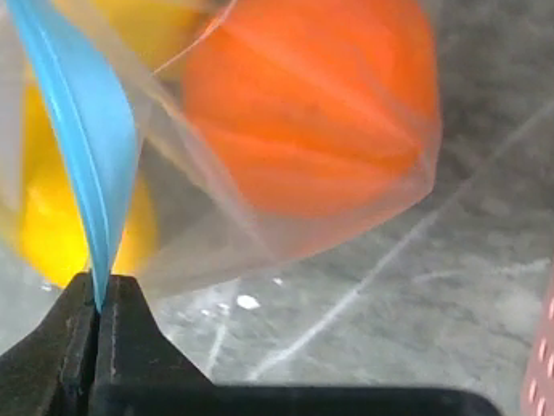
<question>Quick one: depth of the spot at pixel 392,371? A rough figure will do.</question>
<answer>In this image, the depth of the spot at pixel 392,371 is roughly 0.28 meters.</answer>
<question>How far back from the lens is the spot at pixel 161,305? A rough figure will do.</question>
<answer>The depth at the spot at pixel 161,305 is 0.29 meters.</answer>
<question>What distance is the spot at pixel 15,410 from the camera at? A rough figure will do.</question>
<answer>Relative to the camera, the spot at pixel 15,410 sits at a depth of 0.07 meters.</answer>
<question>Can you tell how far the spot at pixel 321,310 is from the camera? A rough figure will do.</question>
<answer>The spot at pixel 321,310 has a depth from the camera of 0.28 meters.</answer>
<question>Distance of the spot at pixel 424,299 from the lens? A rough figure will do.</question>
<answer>The camera sees the spot at pixel 424,299 at a depth of 0.28 meters.</answer>
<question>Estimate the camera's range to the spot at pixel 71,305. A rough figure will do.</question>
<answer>The distance between the lens and the spot at pixel 71,305 is 0.12 meters.</answer>
